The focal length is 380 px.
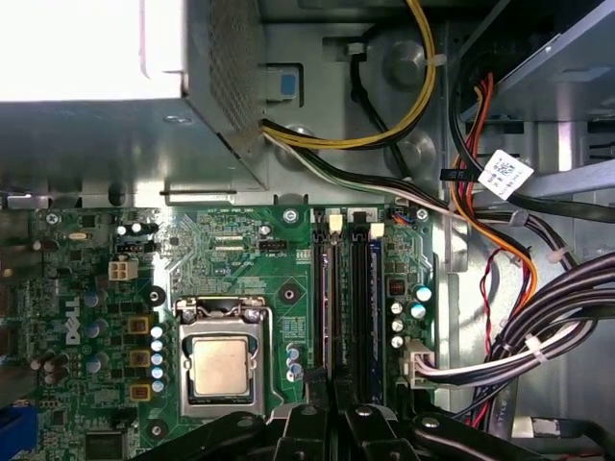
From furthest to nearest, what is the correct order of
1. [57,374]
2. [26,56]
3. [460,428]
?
[57,374] > [460,428] > [26,56]

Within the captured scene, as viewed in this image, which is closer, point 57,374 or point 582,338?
point 582,338

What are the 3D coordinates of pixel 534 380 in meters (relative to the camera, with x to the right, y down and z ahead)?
(0.135, 0.086, 0.223)

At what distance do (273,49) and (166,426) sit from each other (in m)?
0.223

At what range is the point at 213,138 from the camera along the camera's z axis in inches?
3.95

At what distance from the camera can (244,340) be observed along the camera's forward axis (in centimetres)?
20.5

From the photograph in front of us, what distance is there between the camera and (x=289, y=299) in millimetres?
209

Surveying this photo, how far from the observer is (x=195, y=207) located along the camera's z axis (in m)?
0.212

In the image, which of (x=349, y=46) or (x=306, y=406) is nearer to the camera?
(x=306, y=406)

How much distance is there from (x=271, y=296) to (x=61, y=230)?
12.3 centimetres

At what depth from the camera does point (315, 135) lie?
0.721ft

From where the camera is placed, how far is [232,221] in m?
0.211

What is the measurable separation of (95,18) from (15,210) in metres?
0.181

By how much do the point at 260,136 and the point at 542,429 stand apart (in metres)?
0.187

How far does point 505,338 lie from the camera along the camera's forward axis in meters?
0.157

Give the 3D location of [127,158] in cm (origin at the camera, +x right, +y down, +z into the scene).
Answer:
(-5.8, -2.5, 12.4)

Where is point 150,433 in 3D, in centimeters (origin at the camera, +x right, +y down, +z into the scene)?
(-8.6, 11.0, 20.9)

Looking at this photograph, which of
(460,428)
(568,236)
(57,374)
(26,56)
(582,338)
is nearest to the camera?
(26,56)

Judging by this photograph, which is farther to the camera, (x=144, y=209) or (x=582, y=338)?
(x=144, y=209)

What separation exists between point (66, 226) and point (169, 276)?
64 mm

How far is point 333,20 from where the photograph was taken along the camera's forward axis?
220mm

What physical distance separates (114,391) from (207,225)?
0.346ft

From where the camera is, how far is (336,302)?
200mm
